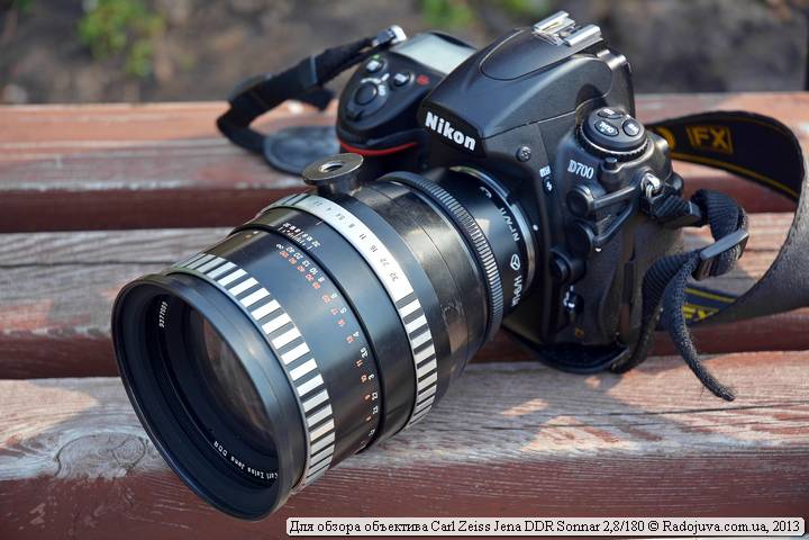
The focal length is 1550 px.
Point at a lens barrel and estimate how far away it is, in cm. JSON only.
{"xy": [318, 329], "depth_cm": 54.7}
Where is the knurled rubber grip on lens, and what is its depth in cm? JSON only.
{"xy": [470, 235], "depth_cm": 60.3}
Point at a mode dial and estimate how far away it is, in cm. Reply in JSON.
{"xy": [612, 134], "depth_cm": 59.9}
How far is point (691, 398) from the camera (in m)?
0.640
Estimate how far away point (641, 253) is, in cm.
62.2
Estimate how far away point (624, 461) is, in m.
0.620
